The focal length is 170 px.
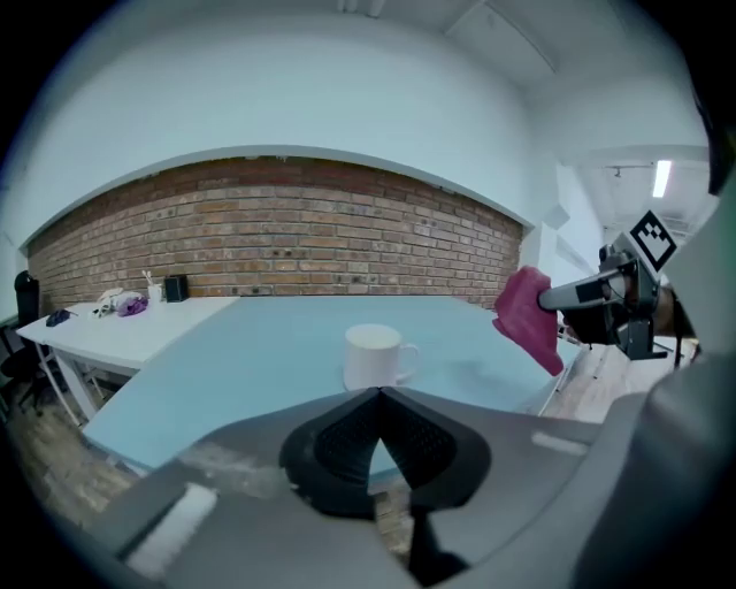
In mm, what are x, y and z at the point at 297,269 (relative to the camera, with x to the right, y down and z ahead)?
(-341, -130, 746)

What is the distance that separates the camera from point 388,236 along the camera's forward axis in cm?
83.6

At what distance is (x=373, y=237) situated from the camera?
815 mm

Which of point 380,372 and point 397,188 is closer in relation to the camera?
point 380,372

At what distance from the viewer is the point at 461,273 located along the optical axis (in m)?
1.025

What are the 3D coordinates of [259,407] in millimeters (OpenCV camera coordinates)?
(-150, 145, 184)

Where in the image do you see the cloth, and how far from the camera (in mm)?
(528, 319), 170 mm

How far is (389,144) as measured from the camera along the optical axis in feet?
1.999

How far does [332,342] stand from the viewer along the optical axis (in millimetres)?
386

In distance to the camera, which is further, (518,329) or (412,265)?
(412,265)

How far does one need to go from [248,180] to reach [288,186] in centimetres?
18.5

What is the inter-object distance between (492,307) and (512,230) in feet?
2.078

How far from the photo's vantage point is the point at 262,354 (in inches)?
11.95

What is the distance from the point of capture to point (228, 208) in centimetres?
58.4

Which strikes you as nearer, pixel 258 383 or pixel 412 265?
pixel 258 383

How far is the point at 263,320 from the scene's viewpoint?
0.467 meters

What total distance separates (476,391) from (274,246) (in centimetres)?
84.2

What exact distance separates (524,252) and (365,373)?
5.360 feet
